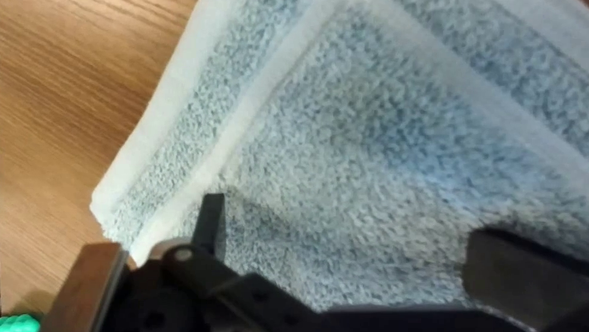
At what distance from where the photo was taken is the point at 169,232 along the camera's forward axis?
0.191m

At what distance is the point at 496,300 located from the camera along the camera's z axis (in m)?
0.130

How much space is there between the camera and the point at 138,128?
0.187 metres

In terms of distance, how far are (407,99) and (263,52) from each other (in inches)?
1.93

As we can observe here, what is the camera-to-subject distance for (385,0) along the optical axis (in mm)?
124

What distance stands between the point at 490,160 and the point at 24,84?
21.1 cm

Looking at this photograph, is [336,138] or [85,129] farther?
[85,129]

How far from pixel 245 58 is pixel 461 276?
9.9 centimetres

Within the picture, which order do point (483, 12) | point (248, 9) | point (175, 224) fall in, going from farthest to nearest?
point (175, 224), point (248, 9), point (483, 12)

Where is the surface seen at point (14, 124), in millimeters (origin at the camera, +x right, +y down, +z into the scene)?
(-150, -22, 229)

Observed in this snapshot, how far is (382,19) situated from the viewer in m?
0.126

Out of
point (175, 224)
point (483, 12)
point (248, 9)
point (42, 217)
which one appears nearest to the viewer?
point (483, 12)

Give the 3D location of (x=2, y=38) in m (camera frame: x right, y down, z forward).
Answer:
(-0.143, -0.062, 0.209)

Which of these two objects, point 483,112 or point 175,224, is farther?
point 175,224

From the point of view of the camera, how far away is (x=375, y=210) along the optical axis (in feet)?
0.480

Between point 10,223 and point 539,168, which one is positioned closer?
point 539,168

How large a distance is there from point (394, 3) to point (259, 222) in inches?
3.57

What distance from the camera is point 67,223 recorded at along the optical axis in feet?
0.791

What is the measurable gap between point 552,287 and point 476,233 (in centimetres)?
2.5

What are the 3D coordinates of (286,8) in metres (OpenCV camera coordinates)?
(-0.003, -0.049, 0.136)

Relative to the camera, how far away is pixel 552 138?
12.0cm

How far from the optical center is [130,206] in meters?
0.201

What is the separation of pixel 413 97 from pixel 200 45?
0.077m
